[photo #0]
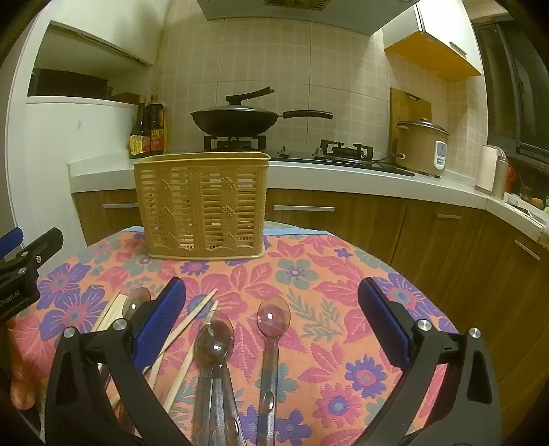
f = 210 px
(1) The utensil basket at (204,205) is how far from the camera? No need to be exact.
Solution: Around 26 centimeters.
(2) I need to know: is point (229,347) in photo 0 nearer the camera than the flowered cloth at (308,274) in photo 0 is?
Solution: yes
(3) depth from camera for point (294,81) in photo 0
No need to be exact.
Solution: That's 86 centimeters.
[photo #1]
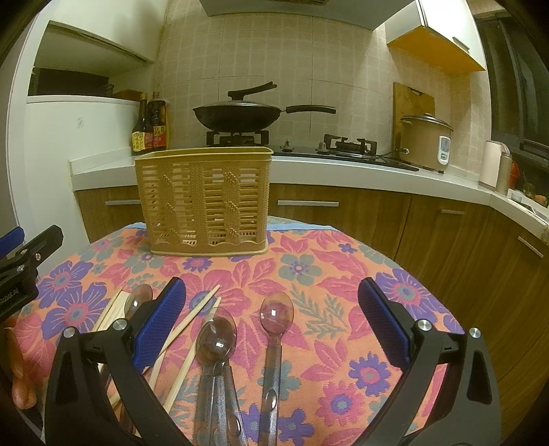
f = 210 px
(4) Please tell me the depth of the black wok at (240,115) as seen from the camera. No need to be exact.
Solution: Around 58 centimeters.
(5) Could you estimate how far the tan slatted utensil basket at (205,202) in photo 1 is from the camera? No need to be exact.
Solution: Its depth is about 26 centimeters.
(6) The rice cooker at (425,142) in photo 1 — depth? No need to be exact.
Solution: It's roughly 67 centimeters from the lens.
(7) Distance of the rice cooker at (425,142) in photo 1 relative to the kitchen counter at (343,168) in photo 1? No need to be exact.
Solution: approx 58 centimeters
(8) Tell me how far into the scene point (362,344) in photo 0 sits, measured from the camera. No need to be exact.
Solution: Close to 17 centimeters.
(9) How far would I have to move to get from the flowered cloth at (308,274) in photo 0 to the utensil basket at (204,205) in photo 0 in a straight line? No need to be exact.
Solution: Just about 17 centimeters.
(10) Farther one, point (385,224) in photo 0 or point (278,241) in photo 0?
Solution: Farther: point (385,224) in photo 0
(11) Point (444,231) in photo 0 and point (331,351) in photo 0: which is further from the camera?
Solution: That's point (444,231) in photo 0.
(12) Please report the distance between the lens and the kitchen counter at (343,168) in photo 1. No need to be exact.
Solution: Its depth is about 44 centimeters.
